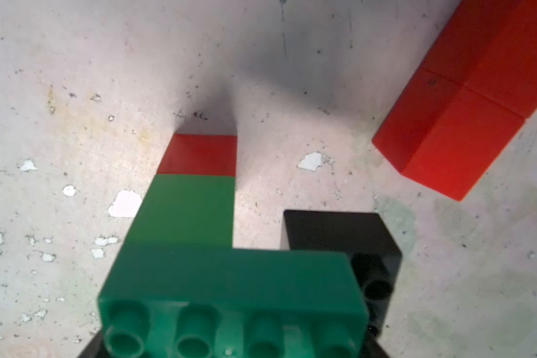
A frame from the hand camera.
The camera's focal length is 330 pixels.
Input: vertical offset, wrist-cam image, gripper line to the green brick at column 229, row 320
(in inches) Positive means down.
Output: -1.0
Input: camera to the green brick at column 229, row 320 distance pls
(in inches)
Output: 2.8
